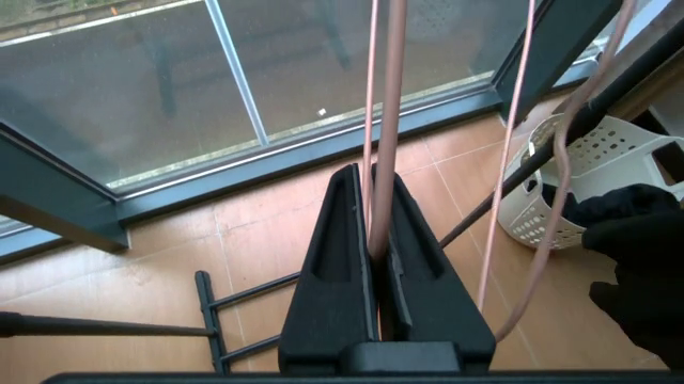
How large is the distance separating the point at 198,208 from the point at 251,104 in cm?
42.8

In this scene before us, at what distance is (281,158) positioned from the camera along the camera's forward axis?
47.10 inches

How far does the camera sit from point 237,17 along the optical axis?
730mm

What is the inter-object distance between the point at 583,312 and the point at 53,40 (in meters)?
1.53

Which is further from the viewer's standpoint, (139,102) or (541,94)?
(541,94)

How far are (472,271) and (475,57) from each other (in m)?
0.71

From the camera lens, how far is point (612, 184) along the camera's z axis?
3.557ft

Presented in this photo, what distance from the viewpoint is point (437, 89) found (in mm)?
1256

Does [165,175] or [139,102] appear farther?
[165,175]

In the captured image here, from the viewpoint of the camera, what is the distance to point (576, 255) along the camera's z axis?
1.17 metres

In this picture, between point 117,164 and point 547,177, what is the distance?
1420mm

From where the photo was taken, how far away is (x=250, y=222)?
1162mm

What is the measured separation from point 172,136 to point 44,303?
2.155 feet

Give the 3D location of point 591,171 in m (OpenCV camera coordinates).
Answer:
(0.833, -0.064, 1.146)

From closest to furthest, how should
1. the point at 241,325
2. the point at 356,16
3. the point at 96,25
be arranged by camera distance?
the point at 96,25 → the point at 356,16 → the point at 241,325

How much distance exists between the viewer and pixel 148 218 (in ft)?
3.78

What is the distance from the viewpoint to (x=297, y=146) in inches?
47.98

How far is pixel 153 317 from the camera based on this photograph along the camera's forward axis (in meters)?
1.04

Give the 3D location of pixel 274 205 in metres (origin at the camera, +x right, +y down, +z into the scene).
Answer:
(-0.222, 0.049, 1.188)

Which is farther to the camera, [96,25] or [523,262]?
[523,262]

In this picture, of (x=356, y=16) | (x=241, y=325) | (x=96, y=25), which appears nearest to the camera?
(x=96, y=25)

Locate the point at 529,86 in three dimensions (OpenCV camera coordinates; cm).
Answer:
(64.9, -35.6, 118.8)

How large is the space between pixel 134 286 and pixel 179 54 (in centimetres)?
73.1
